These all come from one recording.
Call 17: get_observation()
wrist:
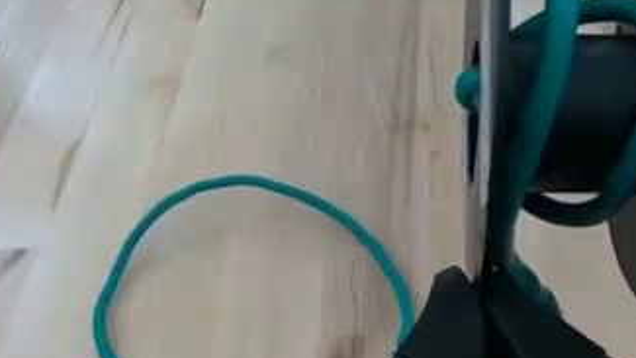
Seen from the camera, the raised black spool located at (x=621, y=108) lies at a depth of 91 mm.
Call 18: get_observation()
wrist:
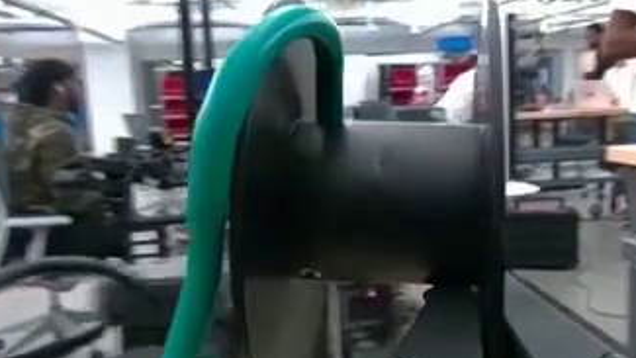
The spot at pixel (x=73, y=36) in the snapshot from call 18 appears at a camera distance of 5704 mm.
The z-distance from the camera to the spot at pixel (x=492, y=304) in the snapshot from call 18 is 86 mm.
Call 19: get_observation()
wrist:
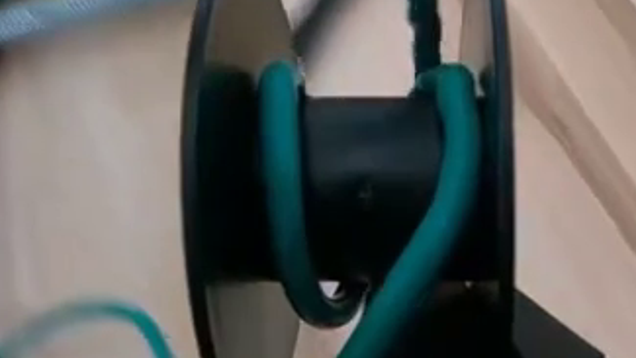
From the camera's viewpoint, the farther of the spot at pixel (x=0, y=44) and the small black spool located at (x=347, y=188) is the spot at pixel (x=0, y=44).
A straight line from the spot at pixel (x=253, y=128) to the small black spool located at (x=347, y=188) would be 18 mm long.
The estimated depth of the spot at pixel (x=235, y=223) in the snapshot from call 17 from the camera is 287 mm.
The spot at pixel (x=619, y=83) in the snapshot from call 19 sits 234 mm from the camera.
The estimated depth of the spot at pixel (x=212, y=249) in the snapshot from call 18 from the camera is 99 mm.
